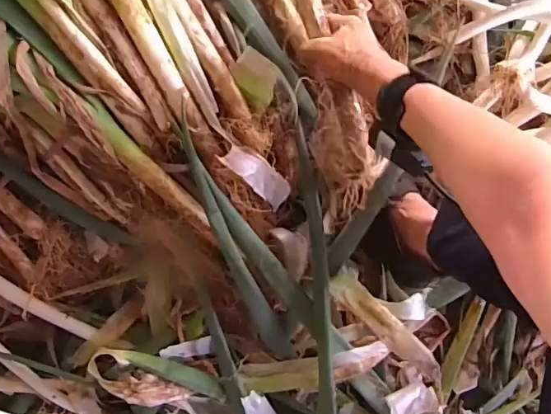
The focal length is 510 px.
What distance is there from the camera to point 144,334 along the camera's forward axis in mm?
669

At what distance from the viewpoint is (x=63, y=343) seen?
2.211ft

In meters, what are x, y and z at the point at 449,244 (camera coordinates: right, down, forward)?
(0.205, 0.049, 0.578)

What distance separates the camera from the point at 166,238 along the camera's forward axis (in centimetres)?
61.7

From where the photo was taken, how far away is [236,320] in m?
0.64

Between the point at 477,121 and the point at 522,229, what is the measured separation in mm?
93

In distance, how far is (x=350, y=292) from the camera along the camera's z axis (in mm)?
648

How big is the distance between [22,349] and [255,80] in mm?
518

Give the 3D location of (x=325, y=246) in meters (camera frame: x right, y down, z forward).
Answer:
(0.059, 0.047, 0.596)

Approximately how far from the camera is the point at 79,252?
0.62m

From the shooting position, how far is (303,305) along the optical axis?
0.61 m

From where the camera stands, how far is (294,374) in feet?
2.07

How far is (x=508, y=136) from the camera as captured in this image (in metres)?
0.32

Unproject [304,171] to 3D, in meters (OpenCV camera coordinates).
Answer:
(0.035, -0.041, 0.595)

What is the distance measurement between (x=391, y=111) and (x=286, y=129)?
192 mm
